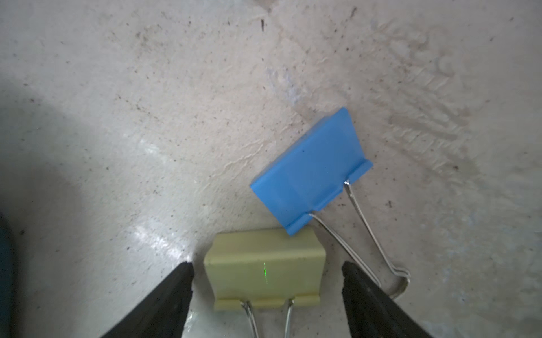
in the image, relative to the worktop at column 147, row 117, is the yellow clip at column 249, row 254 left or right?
right

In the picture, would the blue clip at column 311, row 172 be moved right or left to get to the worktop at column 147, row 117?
left

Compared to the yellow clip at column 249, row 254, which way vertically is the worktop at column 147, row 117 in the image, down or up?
up

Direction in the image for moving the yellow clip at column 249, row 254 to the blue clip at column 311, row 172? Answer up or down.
up

